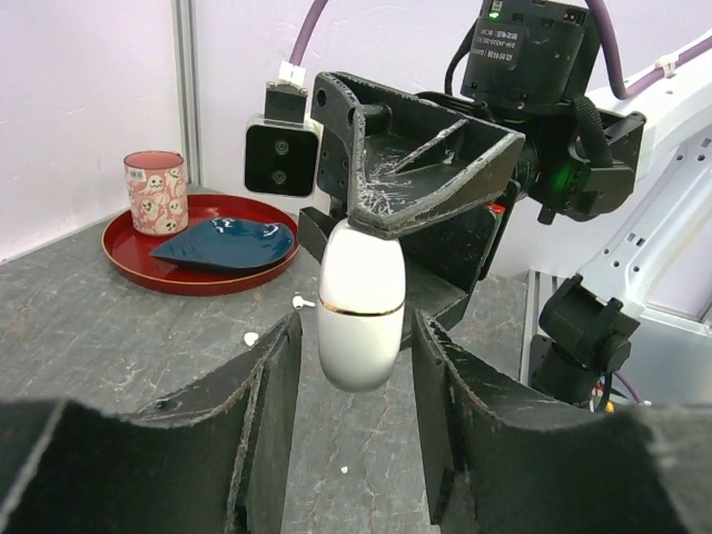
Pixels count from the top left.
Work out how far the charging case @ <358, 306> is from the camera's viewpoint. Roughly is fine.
about 4 in
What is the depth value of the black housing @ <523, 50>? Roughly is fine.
about 9 in
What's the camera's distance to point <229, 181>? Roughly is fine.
about 37 in
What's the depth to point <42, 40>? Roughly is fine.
about 24 in
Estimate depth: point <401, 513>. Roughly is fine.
about 15 in
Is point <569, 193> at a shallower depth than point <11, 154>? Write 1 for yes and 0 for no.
1
